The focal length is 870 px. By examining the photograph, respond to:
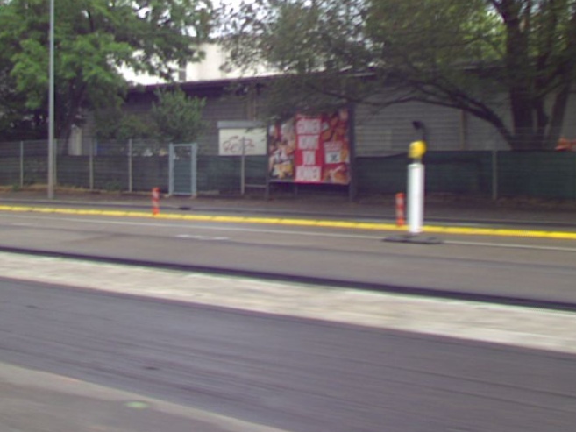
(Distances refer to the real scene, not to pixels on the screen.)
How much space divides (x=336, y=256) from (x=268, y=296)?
9.00 ft

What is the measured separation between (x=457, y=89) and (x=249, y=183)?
915cm

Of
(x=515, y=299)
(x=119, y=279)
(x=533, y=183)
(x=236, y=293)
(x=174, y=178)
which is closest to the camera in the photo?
(x=515, y=299)

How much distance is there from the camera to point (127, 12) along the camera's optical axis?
38.4m

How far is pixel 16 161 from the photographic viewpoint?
4567cm

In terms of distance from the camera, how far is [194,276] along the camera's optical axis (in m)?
11.6

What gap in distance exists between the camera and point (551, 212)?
2664 centimetres

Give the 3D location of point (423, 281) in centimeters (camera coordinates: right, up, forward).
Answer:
(151, -71, 1021)

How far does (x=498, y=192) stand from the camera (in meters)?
27.8

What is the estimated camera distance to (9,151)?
43.1 m

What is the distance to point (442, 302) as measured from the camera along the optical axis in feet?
31.2

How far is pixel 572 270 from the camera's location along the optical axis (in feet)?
35.2

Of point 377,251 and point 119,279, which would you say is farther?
point 377,251

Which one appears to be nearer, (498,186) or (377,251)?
(377,251)

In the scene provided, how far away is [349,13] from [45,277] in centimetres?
1802

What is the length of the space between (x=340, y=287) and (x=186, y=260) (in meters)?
3.01

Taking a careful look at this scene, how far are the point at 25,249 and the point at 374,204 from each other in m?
17.4

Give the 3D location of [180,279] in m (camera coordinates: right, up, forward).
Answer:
(-1.40, -0.80, 11.21)

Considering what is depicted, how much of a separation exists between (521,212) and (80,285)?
1856 centimetres

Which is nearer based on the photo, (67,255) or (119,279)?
(119,279)

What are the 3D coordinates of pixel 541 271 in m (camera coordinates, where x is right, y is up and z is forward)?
(2.96, -0.62, 10.78)

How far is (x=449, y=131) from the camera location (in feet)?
133

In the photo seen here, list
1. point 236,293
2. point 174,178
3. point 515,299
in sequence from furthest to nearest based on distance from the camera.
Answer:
point 174,178
point 236,293
point 515,299
